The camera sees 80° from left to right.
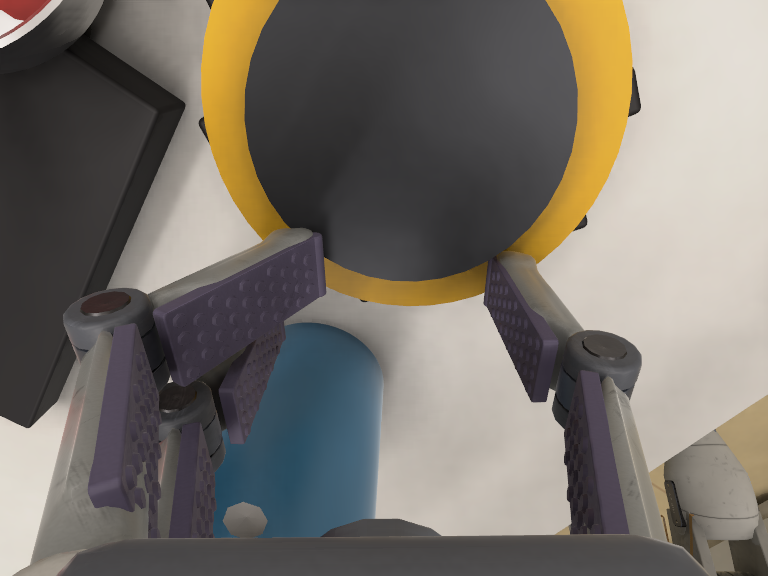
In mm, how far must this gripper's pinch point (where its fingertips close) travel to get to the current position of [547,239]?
54

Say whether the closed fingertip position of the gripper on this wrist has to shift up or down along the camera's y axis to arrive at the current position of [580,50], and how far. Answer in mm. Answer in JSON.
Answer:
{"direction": "up", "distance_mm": 64}

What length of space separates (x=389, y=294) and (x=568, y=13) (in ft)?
0.298

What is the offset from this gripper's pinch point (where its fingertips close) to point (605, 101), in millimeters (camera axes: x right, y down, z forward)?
(58, -53, -12)

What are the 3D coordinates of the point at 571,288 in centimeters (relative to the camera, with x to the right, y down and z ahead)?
(9.4, 0.0, 23.2)

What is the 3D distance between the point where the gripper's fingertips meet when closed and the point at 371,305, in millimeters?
114

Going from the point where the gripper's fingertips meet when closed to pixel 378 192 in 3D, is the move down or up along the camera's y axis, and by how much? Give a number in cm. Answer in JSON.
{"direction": "up", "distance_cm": 2.9}

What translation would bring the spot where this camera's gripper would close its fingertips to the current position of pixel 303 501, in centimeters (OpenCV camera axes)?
(-2.7, 6.8, 2.3)

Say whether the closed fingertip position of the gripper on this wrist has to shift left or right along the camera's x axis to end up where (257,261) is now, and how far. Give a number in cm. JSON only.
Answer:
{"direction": "left", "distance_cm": 2.9}

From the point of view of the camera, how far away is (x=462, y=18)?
0.100 metres

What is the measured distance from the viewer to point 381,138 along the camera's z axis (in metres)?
0.113

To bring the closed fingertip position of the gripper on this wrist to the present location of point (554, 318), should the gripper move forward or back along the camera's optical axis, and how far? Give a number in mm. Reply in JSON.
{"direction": "back", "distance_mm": 25}

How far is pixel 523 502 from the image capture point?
1.014 ft

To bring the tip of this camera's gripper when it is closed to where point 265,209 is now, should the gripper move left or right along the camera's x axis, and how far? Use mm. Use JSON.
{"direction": "left", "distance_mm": 36}

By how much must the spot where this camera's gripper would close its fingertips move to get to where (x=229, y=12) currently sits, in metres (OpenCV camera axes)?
(-0.039, -0.075, -0.015)

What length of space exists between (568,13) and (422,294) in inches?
3.38

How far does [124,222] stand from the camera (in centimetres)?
21.9

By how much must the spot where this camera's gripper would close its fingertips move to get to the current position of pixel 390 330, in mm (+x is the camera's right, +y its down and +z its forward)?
(4, 19, 120)

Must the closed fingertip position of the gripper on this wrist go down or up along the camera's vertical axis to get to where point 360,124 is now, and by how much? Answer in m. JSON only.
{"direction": "up", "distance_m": 0.044}

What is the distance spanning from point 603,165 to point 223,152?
0.108m
